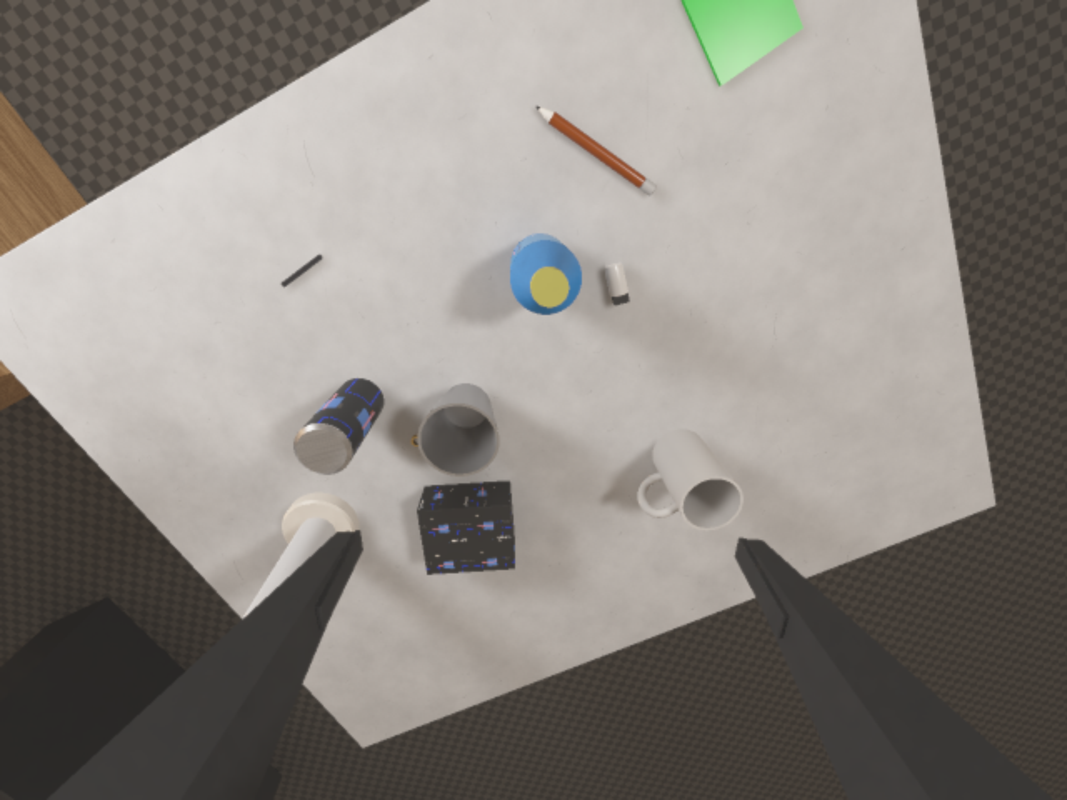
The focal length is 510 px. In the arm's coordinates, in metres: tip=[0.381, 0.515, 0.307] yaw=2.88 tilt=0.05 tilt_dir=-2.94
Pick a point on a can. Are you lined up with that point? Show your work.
Can: at (339, 427)
Where the gripper would land: (524, 307)
Offset right in the image ≈ -0.169 m
Offset up in the image ≈ -0.107 m
Image right, in the arm's axes = (cos(yaw), sin(yaw)) = (cos(2.88), sin(2.88)) = (-0.966, 0.259)
Image up, in the arm's axes = (-sin(yaw), cos(yaw)) = (-0.259, -0.966)
Move = offset right × image right + offset up × image up = -0.169 × (-0.966, 0.259) + (-0.107) × (-0.259, -0.966) = (0.191, 0.060) m
New position = tip + move = (0.381, 0.515) + (0.191, 0.060) = (0.572, 0.575) m
Distance to move = √(0.191² + 0.060²) = 0.200 m
Lined up (within 0.02 m)? 0.200 ≥ 0.02, so no
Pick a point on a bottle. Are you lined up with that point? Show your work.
Bottle: at (546, 275)
Where the gripper would land: (524, 307)
Offset right in the image ≈ 0.016 m
Offset up in the image ≈ 0.034 m
Image right, in the arm's axes = (cos(yaw), sin(yaw)) = (cos(2.88), sin(2.88)) = (-0.966, 0.259)
Image up, in the arm's axes = (-sin(yaw), cos(yaw)) = (-0.259, -0.966)
Move = offset right × image right + offset up × image up = 0.016 × (-0.966, 0.259) + 0.034 × (-0.259, -0.966) = (-0.024, -0.029) m
New position = tip + move = (0.381, 0.515) + (-0.024, -0.029) = (0.357, 0.486) m
Distance to move = √((-0.024)² + (-0.029)²) = 0.038 m
Lined up (within 0.02 m)? 0.038 ≥ 0.02, so no
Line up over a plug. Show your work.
Plug: at (617, 284)
Where the gripper would land: (524, 307)
Offset right in the image ≈ 0.100 m
Offset up in the image ≈ 0.007 m
Image right, in the arm's axes = (cos(yaw), sin(yaw)) = (cos(2.88), sin(2.88)) = (-0.966, 0.259)
Image up, in the arm's axes = (-sin(yaw), cos(yaw)) = (-0.259, -0.966)
Move = offset right × image right + offset up × image up = 0.100 × (-0.966, 0.259) + 0.007 × (-0.259, -0.966) = (-0.098, 0.019) m
New position = tip + move = (0.381, 0.515) + (-0.098, 0.019) = (0.283, 0.534) m
Distance to move = √((-0.098)² + 0.019²) = 0.100 m
Lined up to begin with (within 0.02 m)? 0.100 ≥ 0.02, so no
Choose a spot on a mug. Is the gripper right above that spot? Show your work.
Mug: at (682, 474)
Where the gripper would land: (524, 307)
Offset right in the image ≈ 0.171 m
Offset up in the image ≈ -0.181 m
Image right, in the arm's axes = (cos(yaw), sin(yaw)) = (cos(2.88), sin(2.88)) = (-0.966, 0.259)
Image up, in the arm's axes = (-sin(yaw), cos(yaw)) = (-0.259, -0.966)
Move = offset right × image right + offset up × image up = 0.171 × (-0.966, 0.259) + (-0.181) × (-0.259, -0.966) = (-0.118, 0.219) m
New position = tip + move = (0.381, 0.515) + (-0.118, 0.219) = (0.263, 0.734) m
Distance to move = √((-0.118)² + 0.219²) = 0.249 m
Lined up (within 0.02 m)? 0.249 ≥ 0.02, so no
